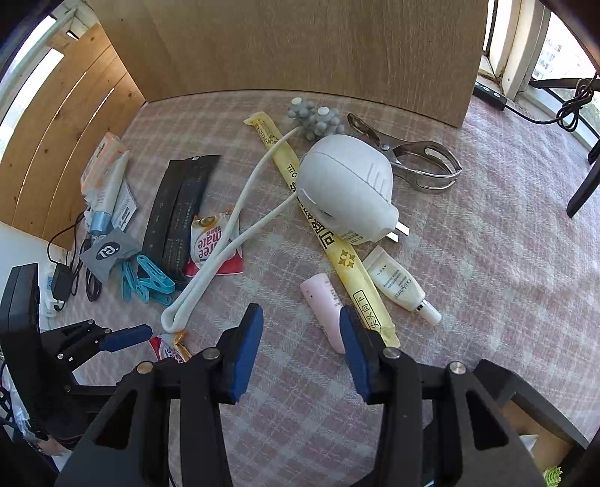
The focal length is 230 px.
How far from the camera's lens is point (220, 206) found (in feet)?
0.67

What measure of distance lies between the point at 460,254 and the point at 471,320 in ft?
0.16

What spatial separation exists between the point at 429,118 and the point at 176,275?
0.921 feet

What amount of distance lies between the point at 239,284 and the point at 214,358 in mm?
110

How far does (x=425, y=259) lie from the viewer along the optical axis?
0.484 feet

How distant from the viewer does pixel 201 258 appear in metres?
0.19

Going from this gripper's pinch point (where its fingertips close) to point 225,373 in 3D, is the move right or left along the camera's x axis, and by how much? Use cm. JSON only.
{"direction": "left", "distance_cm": 2.7}

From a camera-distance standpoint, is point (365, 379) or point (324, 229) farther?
point (324, 229)

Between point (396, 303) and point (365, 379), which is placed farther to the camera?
point (396, 303)

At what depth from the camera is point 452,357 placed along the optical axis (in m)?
0.12

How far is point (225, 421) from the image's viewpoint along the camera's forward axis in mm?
157

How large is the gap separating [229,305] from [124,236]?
0.618 feet

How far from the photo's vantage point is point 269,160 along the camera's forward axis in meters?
0.20

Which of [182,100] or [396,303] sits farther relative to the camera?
[182,100]

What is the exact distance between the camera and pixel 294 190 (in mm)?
175

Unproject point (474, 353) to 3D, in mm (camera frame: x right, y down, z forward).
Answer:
(127, 76, 121)

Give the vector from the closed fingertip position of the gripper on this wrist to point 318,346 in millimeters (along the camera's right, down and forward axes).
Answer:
(12, 32, 25)

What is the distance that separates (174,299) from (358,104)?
10.36 inches

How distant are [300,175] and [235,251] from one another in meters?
0.09

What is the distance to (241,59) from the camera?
191 millimetres

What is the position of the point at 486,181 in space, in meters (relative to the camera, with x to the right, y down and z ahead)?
(0.158, -0.058, 0.143)

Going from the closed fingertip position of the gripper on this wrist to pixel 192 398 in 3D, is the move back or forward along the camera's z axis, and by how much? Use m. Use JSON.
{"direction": "back", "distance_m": 0.077}

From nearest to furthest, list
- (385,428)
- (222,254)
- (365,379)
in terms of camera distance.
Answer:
1. (385,428)
2. (365,379)
3. (222,254)

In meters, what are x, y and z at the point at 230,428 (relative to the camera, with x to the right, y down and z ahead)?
(-0.064, 0.161, 0.154)

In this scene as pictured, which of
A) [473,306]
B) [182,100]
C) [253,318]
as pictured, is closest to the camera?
[253,318]

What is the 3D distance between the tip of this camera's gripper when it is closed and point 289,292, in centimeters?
4.1

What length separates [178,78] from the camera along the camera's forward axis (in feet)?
0.80
